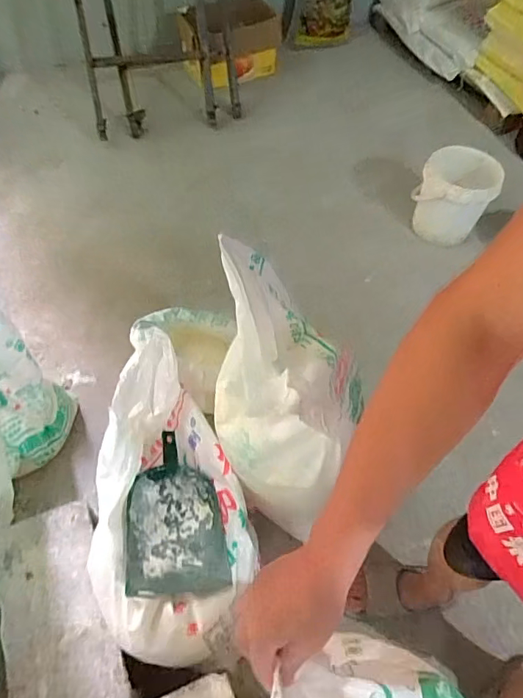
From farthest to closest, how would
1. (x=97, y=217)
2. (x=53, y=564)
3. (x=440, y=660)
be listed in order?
1. (x=97, y=217)
2. (x=440, y=660)
3. (x=53, y=564)

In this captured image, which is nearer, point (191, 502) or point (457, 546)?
point (457, 546)

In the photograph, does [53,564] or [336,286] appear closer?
[53,564]

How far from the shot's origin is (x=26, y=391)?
1.115 metres

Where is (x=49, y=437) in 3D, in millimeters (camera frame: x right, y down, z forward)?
(-536, 224, 1180)

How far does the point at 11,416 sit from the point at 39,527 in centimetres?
27.3

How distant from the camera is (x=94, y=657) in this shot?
0.836 metres

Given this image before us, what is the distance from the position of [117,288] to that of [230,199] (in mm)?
682

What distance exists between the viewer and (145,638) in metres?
0.786

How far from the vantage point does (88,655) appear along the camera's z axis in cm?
83.8

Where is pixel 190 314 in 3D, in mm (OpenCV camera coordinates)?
(-183, -90, 1206)

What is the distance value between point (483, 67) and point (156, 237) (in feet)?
5.788

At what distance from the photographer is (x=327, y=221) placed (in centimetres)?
183.3

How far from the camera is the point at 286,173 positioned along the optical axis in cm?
192.0

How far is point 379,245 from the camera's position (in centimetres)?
183.4

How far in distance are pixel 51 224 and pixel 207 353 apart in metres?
1.083

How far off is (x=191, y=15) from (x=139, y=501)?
2385 millimetres

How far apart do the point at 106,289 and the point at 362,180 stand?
113.6cm

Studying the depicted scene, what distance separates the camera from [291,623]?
0.401m

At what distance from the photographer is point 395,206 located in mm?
1907

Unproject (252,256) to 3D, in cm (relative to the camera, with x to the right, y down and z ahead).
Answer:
(-1.5, -14.8, 74.2)

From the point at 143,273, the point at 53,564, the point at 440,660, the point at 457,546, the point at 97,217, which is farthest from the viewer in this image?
the point at 97,217

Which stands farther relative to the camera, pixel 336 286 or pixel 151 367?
pixel 336 286
